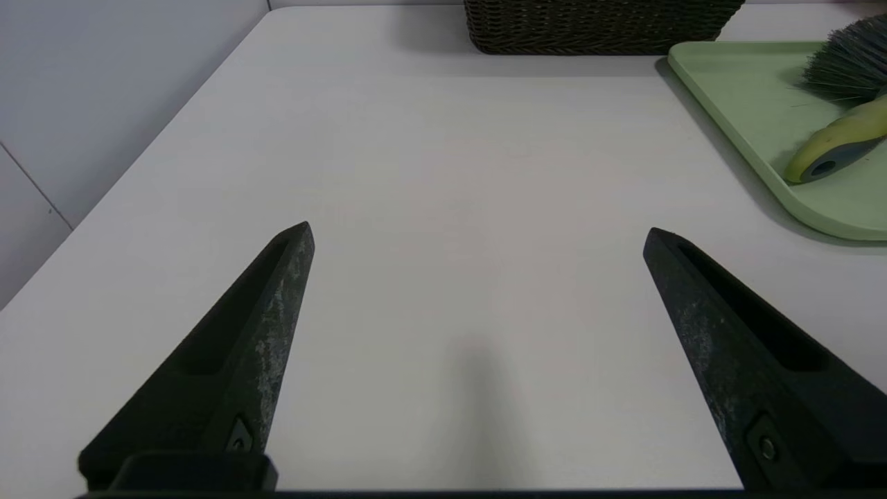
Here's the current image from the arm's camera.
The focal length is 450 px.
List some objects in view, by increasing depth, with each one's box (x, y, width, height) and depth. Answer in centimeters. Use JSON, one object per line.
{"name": "brush with green handle", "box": [783, 14, 104, 169], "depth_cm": 34.5}
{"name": "green tray", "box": [669, 42, 218, 198], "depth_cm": 37.1}
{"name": "dark brown wicker basket", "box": [464, 0, 280, 55], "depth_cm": 40.9}

